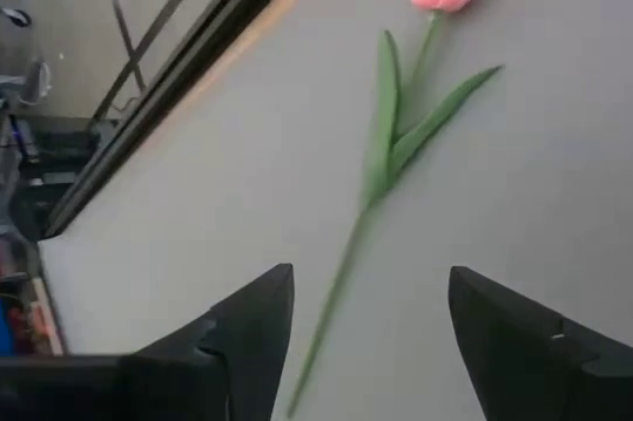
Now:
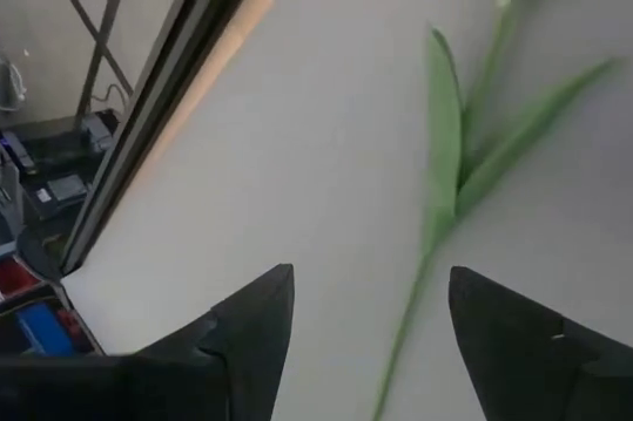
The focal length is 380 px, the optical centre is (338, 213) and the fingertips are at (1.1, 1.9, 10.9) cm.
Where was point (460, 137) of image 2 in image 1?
[393, 113]
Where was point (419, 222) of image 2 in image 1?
[360, 183]
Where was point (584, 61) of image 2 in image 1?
[481, 65]
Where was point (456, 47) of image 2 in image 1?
[400, 43]
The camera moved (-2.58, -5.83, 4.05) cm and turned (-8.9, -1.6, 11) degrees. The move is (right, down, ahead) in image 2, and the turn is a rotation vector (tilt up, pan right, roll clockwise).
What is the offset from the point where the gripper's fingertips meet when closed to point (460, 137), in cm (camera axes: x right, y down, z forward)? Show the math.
Match in image 1: (393, 113)
Lens distortion: small
Corrected for the turn = (393, 113) rotated by (8.9, 1.6, -11) degrees = (380, 36)
Parallax in y = 36 − 137 = -101 px
Pixels from centre = 36 − 213 = -177 px
Depth = (focal length × move down − pixels from centre × move ahead) ÷ parallax = (380 × (-5.83) − (-177) × 4.05) ÷ (-101) = (-2215.4 − (-716.85)) ÷ (-101) = -1498.55 ÷ (-101) = 14.8 cm
Right of the camera = (x − centre x) × depth ÷ focal length = (460 − 338) × 14.8 ÷ 380 = 4.8 cm
Down from the camera = (y − centre y) × depth ÷ focal length = (137 − 213) × 14.8 ÷ 380 = -3.0 cm
From the fingertips = (right, down, depth) − fingertips = (4.8, -3.0, 14.8) − (1.1, 1.9, 10.9) = (3.7, -4.9, 3.9) cm
Between the fingers? no
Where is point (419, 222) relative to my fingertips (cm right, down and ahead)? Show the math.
Match in image 1: (360, 183)
Lens distortion: small
Corrected for the turn = (360, 183) rotated by (8.9, 1.6, -11) degrees = (359, 118)
Parallax in y = 118 − 222 = -104 px
Pixels from centre = 118 − 213 = -95 px
Depth = (focal length × move down − pixels from centre × move ahead) ÷ parallax = (380 × (-5.83) − (-95) × 4.05) ÷ (-104) = (-2215.4 − (-384.75)) ÷ (-104) = -1830.65 ÷ (-104) = 17.6 cm
Right of the camera = (x − centre x) × depth ÷ focal length = (419 − 338) × 17.6 ÷ 380 = 3.8 cm
Down from the camera = (y − centre y) × depth ÷ focal length = (222 − 213) × 17.6 ÷ 380 = 0.4 cm
From the fingertips = (right, down, depth) − fingertips = (3.8, 0.4, 17.6) − (1.1, 1.9, 10.9) = (2.7, -1.5, 6.7) cm
Between the fingers? no
